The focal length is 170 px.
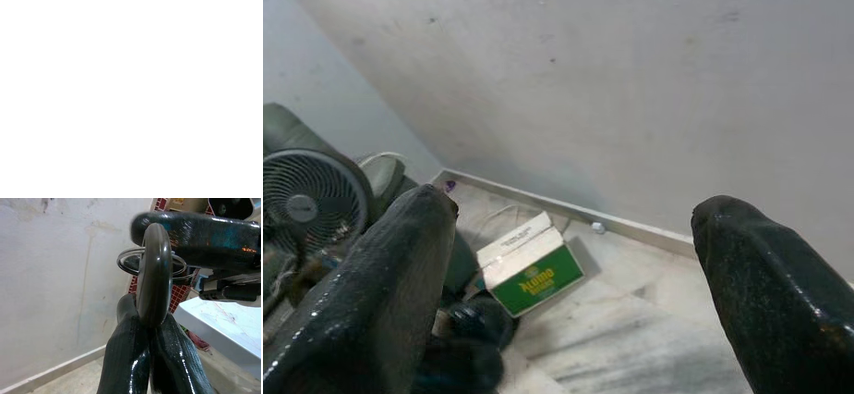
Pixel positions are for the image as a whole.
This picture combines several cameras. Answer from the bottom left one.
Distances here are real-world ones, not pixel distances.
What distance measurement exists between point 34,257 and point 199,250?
0.61 metres

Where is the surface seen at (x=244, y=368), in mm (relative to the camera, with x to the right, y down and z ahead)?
(248, 160, 363)

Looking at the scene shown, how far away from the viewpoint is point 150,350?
0.07 m

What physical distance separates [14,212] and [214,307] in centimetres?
63.9

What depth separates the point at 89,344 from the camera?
1.00 metres

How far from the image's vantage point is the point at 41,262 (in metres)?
0.58

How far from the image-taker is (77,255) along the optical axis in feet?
2.19

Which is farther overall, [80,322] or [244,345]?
[80,322]

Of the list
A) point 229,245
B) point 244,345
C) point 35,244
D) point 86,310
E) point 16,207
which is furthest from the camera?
point 86,310

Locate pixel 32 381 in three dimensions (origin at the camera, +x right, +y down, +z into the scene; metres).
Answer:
(-0.496, 0.420, 0.811)

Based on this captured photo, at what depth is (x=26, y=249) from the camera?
52.8 cm

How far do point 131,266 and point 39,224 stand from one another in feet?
1.80

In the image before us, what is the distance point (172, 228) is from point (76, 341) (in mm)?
935

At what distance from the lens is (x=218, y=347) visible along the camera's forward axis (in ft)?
1.29

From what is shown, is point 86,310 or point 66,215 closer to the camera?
point 66,215

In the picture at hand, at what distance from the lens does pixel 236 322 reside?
0.45 m

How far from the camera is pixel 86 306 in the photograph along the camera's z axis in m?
0.84
